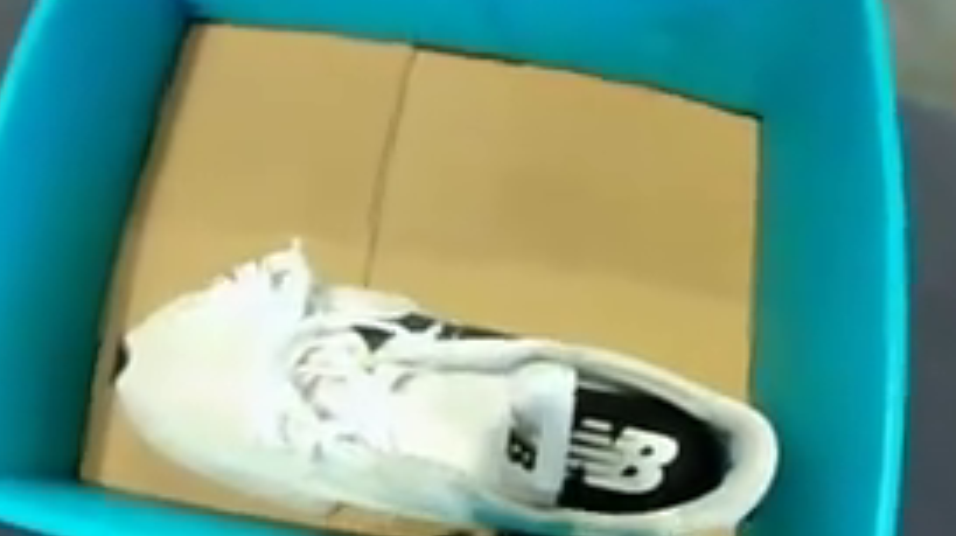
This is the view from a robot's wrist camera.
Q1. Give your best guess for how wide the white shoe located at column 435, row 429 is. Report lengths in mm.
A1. 80

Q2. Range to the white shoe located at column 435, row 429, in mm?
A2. 263

